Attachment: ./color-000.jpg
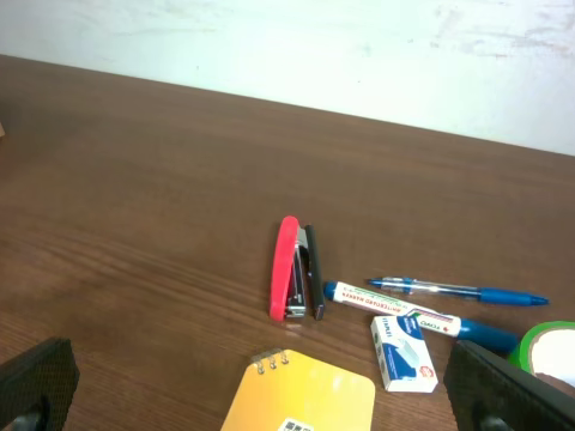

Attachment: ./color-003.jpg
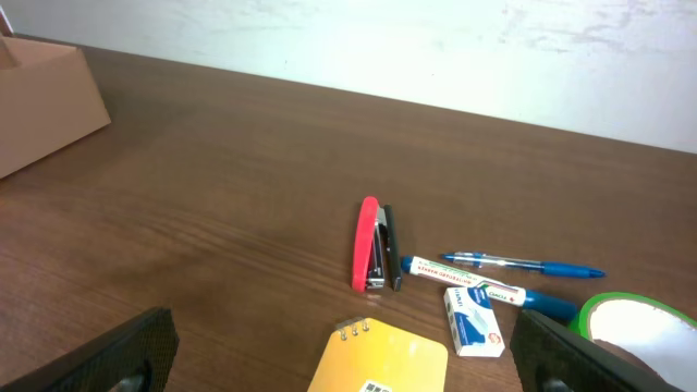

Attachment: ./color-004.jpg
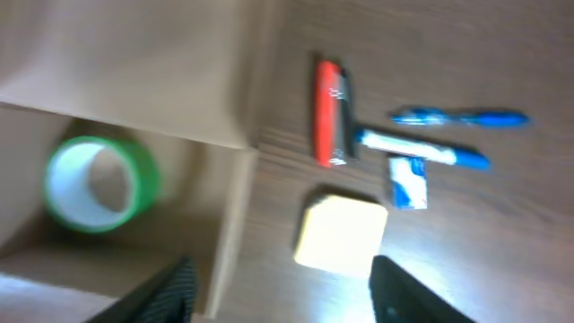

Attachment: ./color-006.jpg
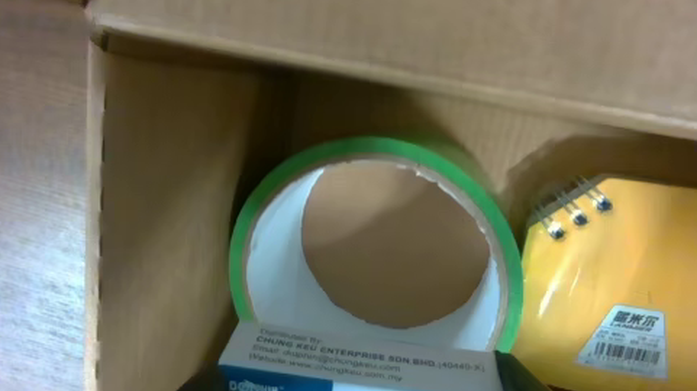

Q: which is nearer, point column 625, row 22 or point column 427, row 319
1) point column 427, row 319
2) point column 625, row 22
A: 2
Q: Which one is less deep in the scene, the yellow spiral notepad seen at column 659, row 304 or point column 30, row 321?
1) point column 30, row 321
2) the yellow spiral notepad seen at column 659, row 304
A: 2
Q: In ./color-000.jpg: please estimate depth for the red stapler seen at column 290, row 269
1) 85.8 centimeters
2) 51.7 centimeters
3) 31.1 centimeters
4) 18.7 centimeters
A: 3
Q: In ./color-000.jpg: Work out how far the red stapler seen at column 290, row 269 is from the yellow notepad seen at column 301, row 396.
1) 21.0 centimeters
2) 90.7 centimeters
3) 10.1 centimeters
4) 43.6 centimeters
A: 3
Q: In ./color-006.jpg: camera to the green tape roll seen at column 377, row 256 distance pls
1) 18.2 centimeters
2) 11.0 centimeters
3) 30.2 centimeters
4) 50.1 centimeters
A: 1
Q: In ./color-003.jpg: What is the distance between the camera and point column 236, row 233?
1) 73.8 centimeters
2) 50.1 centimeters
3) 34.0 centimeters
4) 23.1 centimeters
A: 3
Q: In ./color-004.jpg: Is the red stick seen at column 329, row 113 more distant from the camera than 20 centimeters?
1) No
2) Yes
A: 2
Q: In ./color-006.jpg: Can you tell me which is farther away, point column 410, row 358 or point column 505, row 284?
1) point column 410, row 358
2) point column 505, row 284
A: 2
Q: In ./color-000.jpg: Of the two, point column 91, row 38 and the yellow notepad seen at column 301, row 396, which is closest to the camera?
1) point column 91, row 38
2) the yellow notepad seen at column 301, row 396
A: 2
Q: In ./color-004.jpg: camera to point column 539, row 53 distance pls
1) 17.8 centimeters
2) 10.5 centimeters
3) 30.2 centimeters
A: 3
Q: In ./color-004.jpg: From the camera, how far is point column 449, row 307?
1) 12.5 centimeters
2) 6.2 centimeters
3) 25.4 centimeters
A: 2
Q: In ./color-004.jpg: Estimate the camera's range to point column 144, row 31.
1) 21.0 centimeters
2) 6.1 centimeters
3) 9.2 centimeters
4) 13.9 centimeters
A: 1
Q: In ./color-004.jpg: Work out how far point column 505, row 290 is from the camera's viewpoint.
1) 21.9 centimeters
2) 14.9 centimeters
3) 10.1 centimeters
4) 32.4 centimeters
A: 4
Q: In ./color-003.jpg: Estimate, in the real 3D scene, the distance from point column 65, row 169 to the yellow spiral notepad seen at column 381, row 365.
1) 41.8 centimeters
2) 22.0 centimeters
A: 1
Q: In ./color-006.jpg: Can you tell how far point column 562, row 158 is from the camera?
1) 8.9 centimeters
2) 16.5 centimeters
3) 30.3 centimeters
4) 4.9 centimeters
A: 2
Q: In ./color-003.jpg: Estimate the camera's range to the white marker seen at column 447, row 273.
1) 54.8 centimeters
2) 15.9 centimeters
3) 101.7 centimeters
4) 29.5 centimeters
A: 4
